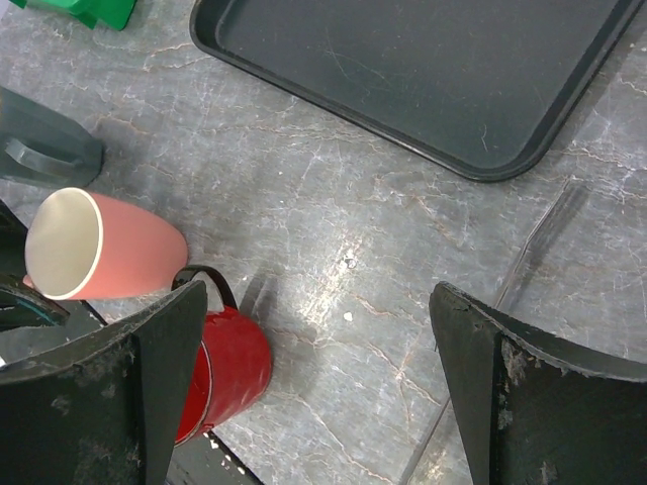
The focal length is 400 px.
does the gripper need to shift left to line up with the pink mug at [84, 227]
Answer: Yep.
What distance lies between the black tray at [472, 83] and the tips of the gripper? (Unit: cm) No need to be exact. Just the number.
Answer: 23
In the direction the gripper is pointing, how far off is the pink mug at [84, 227]? (Unit: cm) No need to be exact. Just the number.
Answer: 13
